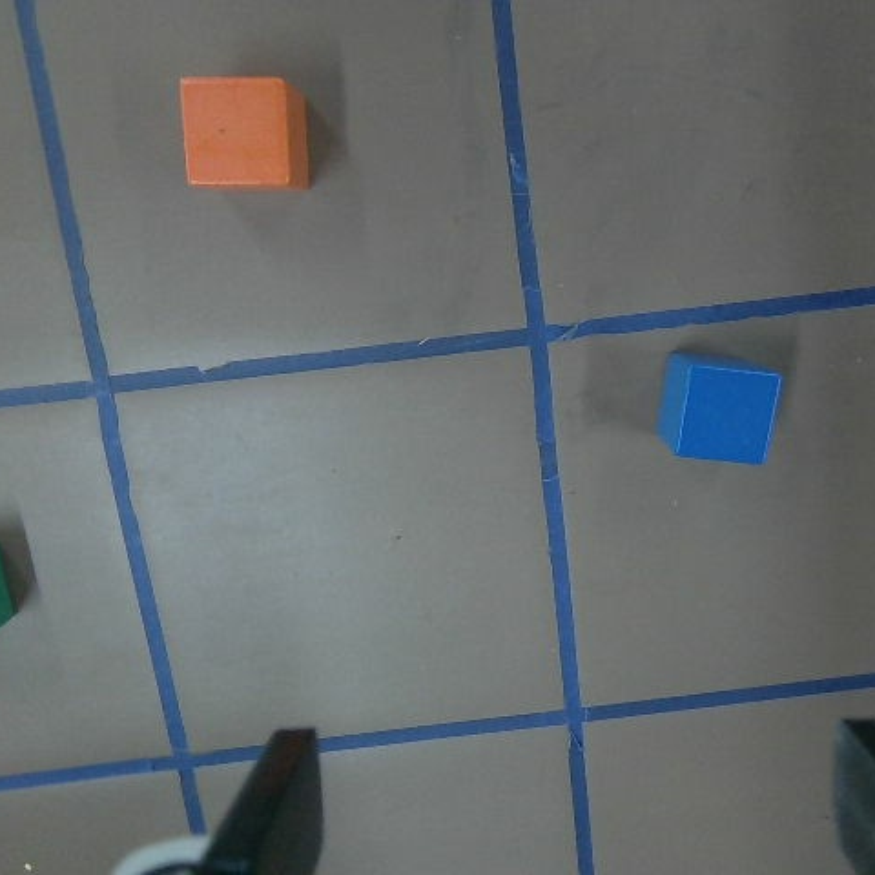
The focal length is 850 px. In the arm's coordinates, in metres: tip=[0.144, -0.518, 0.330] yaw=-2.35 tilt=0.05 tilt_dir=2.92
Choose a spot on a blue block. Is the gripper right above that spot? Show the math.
Blue block: pixel (717, 414)
Where the gripper would land: (513, 445)
Error right in the picture ≈ 0.106 m
Error up in the picture ≈ 0.022 m
Picture right, in the arm's axes = (cos(yaw), sin(yaw)) = (cos(-2.35), sin(-2.35)) = (-0.703, -0.711)
Picture up, in the arm's axes = (-sin(yaw), cos(yaw)) = (0.711, -0.703)
Move = error right * picture right + error up * picture up = 0.106 * (-0.703, -0.711) + 0.022 * (0.711, -0.703) = (-0.059, -0.091) m
New position = tip + move = (0.144, -0.518) + (-0.059, -0.091) = (0.085, -0.609) m
Distance to move = sqrt((-0.059)^2 + (-0.091)^2) = 0.108 m
Lined up (within 0.02 m)? 0.108 >= 0.02, so no
